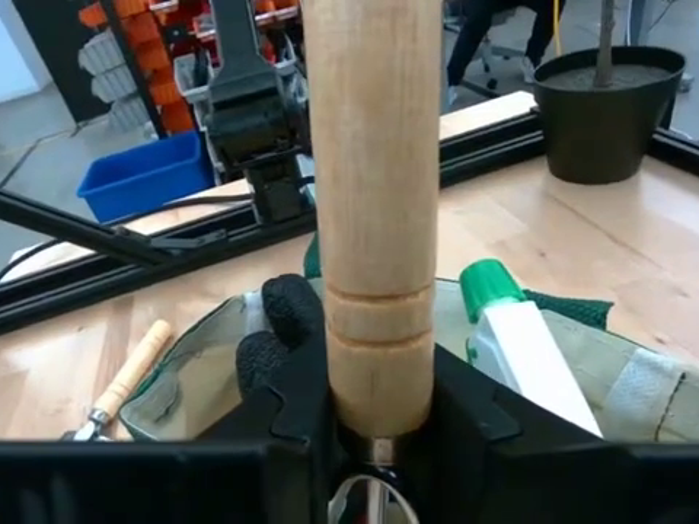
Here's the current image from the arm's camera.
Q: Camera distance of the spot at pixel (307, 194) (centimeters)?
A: The spot at pixel (307, 194) sits about 48.8 cm away.
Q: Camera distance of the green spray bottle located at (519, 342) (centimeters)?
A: The green spray bottle located at (519, 342) sits about 12.0 cm away.
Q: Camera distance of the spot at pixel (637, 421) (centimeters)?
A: The spot at pixel (637, 421) sits about 13.4 cm away.
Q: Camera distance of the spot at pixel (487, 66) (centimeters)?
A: The spot at pixel (487, 66) sits about 306.2 cm away.
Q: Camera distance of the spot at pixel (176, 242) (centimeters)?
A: The spot at pixel (176, 242) sits about 47.3 cm away.
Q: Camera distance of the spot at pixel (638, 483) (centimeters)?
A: The spot at pixel (638, 483) sits about 3.6 cm away.
